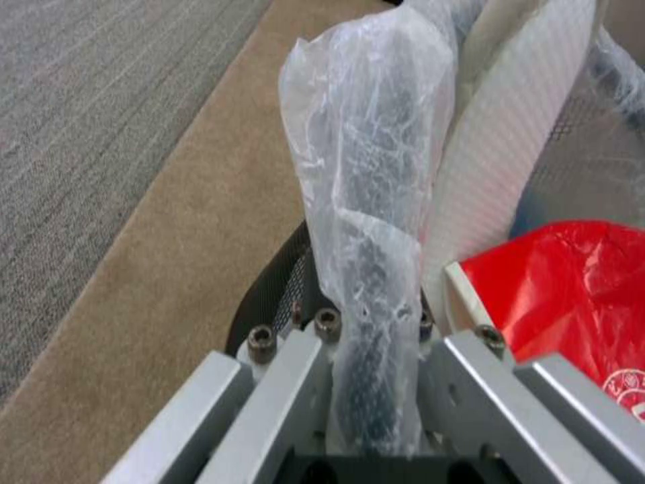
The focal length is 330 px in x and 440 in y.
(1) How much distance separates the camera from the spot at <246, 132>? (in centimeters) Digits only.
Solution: 62.1
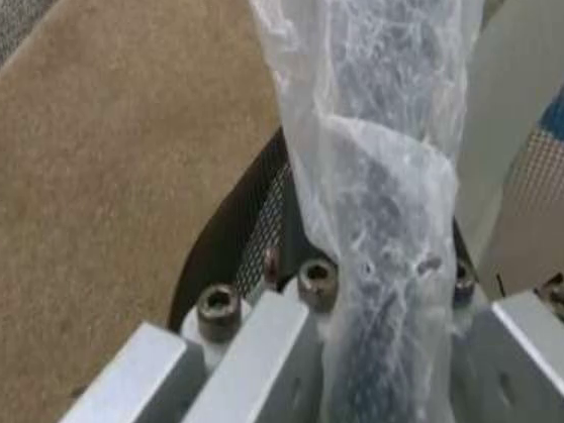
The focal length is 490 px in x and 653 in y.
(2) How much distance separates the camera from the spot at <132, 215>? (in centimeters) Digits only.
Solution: 41.5
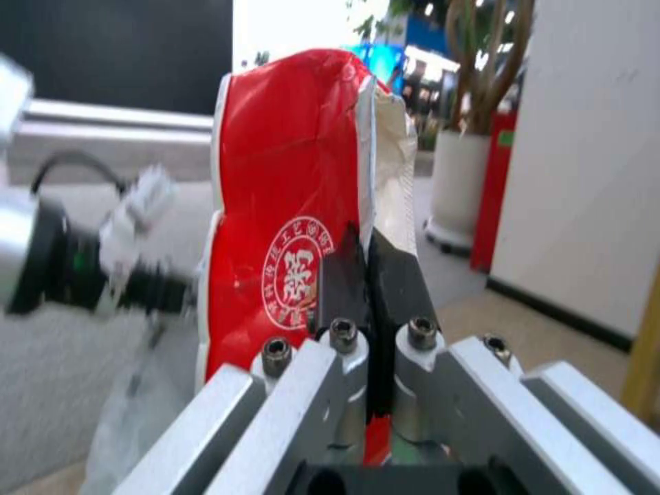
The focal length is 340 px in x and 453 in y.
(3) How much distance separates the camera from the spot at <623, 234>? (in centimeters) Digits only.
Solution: 103.6
